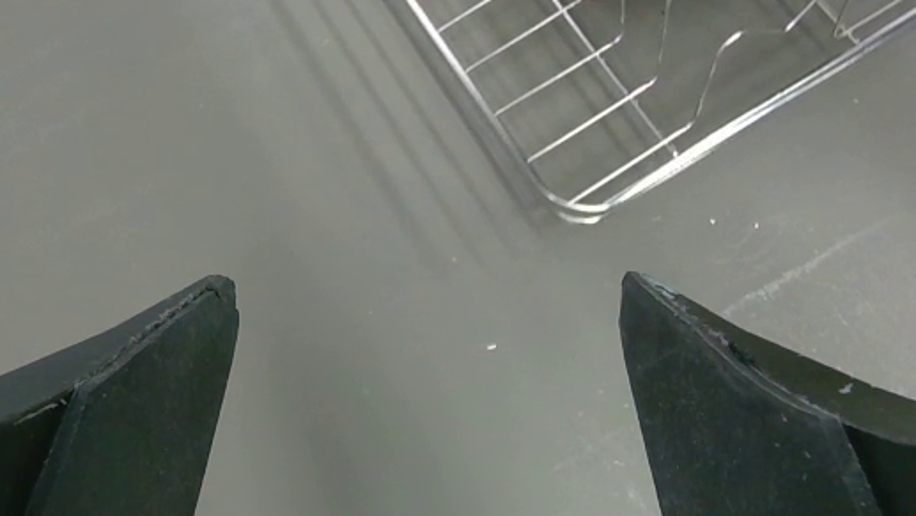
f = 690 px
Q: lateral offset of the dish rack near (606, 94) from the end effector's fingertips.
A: right by 9.9 cm
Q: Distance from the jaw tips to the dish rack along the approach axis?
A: 20.8 cm
